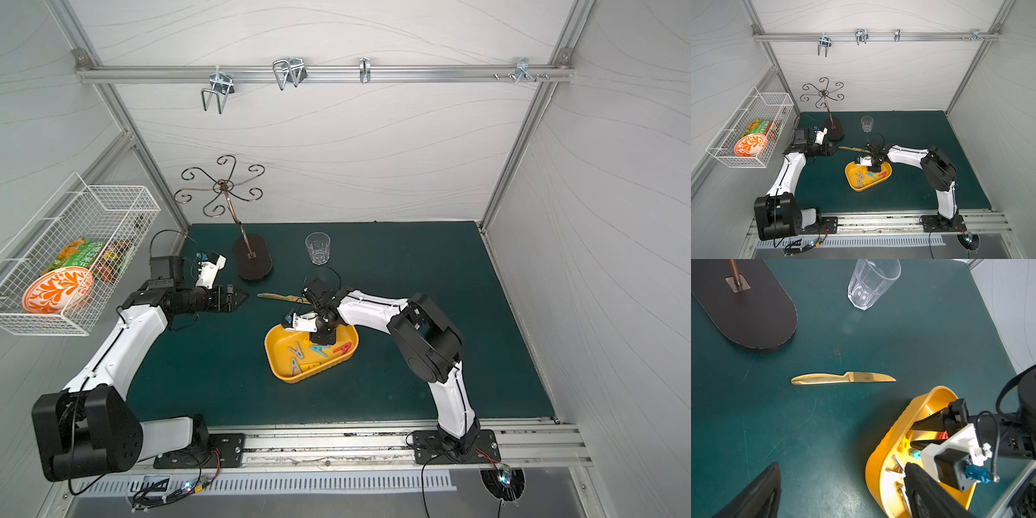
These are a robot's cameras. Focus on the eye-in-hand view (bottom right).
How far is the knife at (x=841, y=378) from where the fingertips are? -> 20 cm
